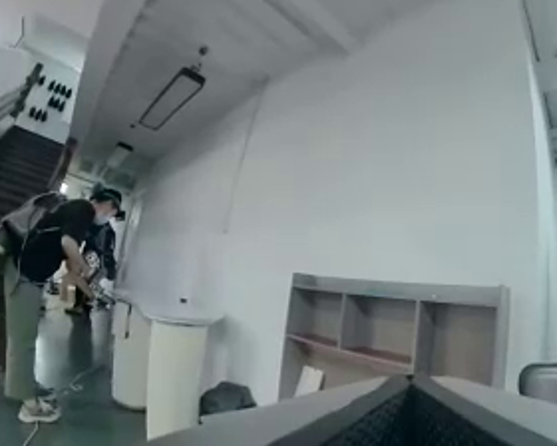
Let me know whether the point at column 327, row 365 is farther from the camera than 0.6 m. yes
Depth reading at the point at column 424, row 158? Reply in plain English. 1.11 m or so.
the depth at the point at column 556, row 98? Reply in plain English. 1.53 m.
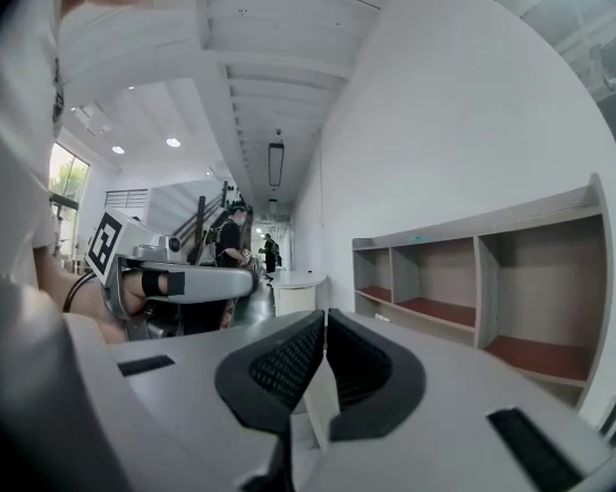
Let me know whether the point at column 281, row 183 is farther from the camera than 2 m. yes
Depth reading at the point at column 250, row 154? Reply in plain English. 2.65 m or so.
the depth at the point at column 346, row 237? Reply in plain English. 1.30 m.
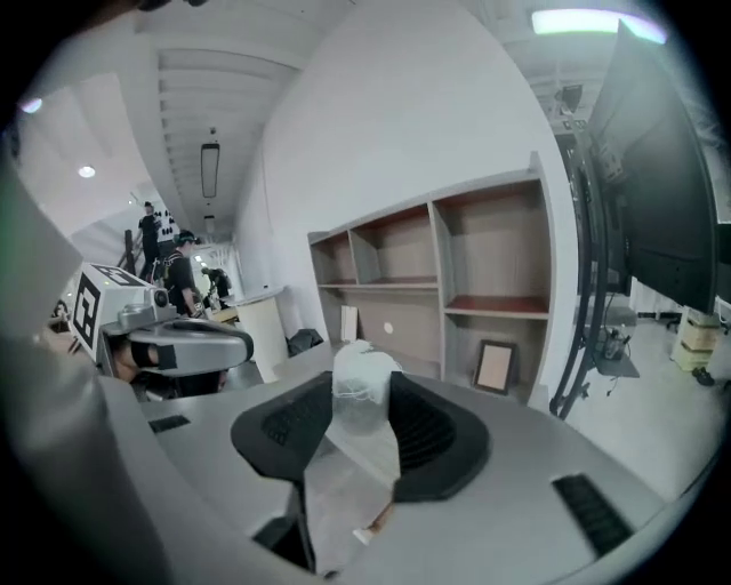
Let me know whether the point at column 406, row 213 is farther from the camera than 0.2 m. yes
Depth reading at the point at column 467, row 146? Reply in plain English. 0.38 m or so.
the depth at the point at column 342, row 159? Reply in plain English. 0.72 m.
